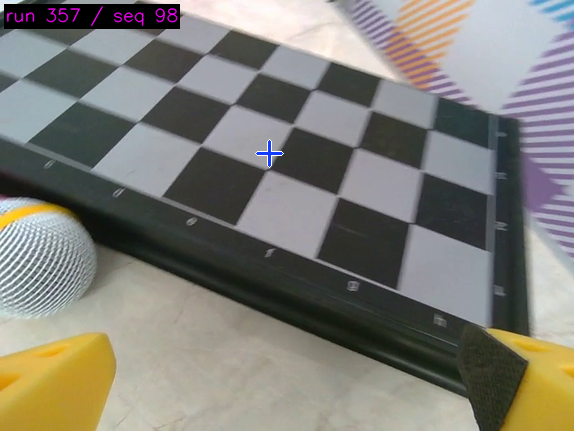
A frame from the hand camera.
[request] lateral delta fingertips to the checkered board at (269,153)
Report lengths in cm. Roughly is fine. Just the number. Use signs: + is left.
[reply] +1
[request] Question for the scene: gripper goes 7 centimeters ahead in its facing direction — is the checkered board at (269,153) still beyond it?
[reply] Yes
